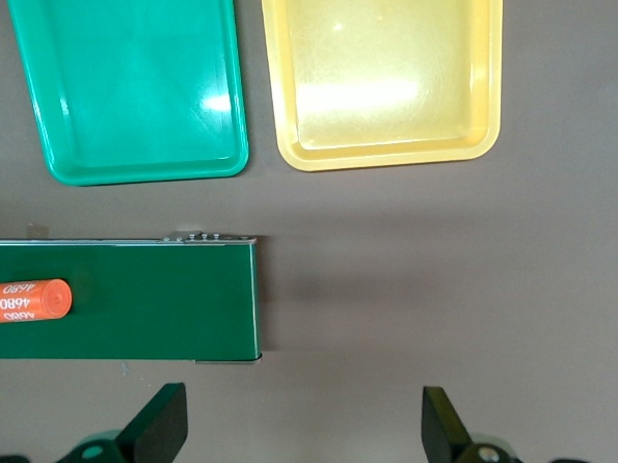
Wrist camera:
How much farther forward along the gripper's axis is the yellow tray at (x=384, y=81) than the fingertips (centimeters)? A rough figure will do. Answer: Approx. 35 centimeters.
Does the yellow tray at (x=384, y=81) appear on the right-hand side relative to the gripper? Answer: yes
